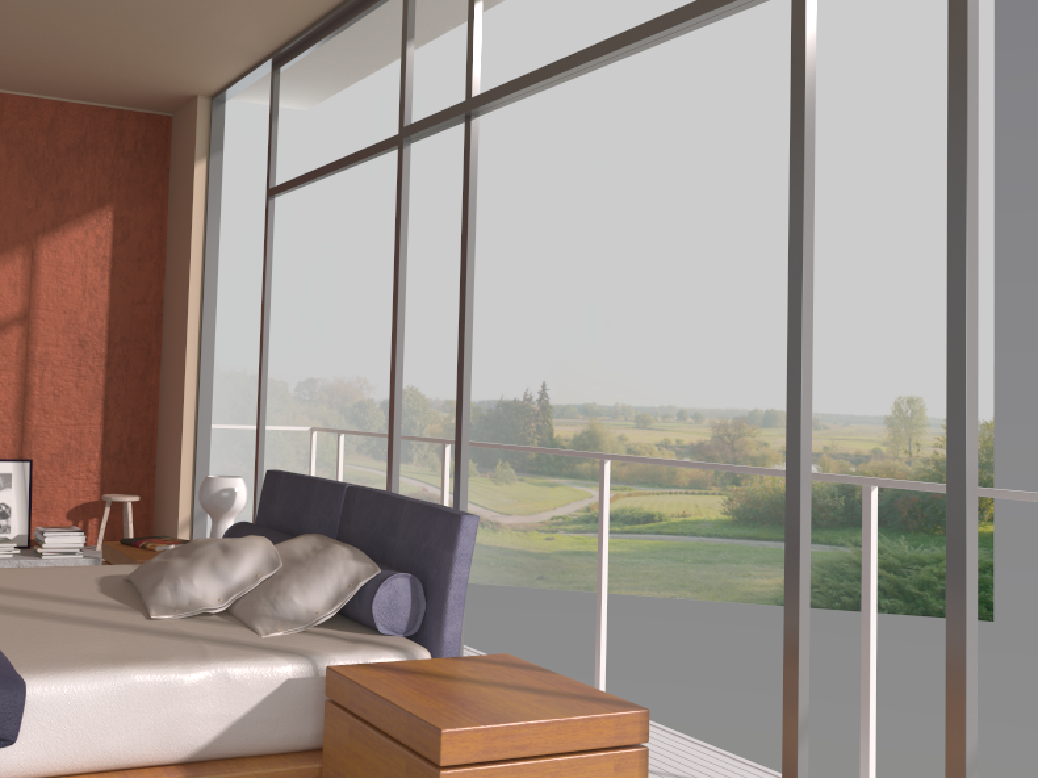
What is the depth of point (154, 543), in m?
5.356
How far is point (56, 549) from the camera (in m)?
7.046
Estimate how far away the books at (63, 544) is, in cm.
707.9
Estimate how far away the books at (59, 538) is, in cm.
708.1
